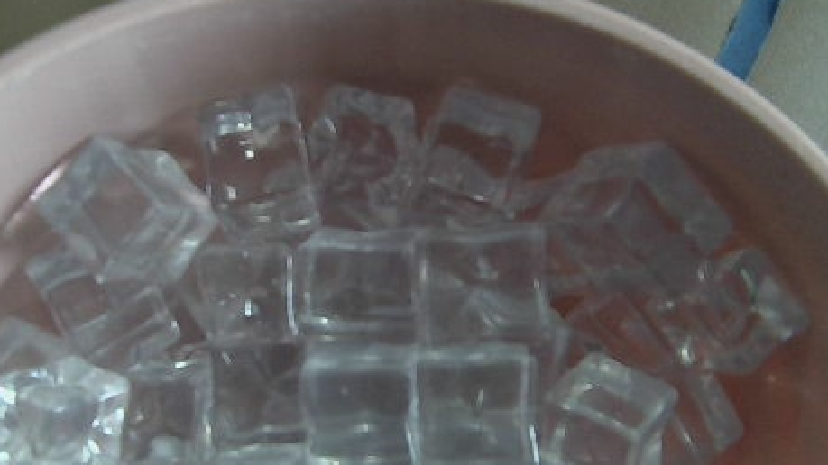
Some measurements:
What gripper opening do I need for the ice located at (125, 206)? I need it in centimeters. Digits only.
3.0

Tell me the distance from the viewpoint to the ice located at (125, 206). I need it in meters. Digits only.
0.159

